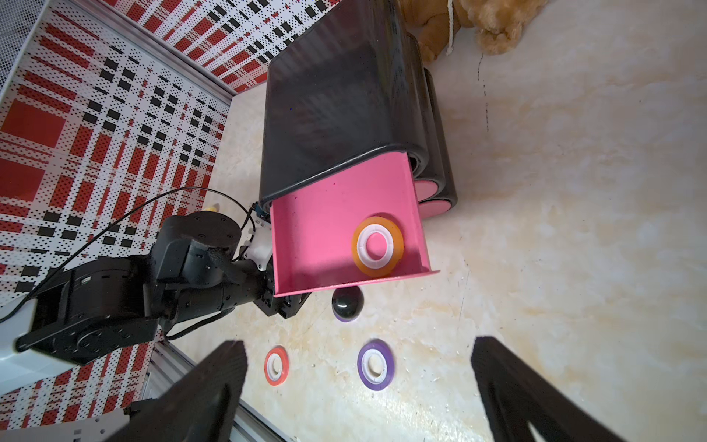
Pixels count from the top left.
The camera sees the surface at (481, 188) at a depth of 33.1 centimeters.
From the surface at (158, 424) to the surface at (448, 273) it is 31.6 centimeters.
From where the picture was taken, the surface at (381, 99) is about 22.5 centimeters away.
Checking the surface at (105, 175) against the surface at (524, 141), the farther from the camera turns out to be the surface at (105, 175).
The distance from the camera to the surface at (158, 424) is 6.2 centimeters.
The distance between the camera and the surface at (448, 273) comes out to 32.6 centimeters.
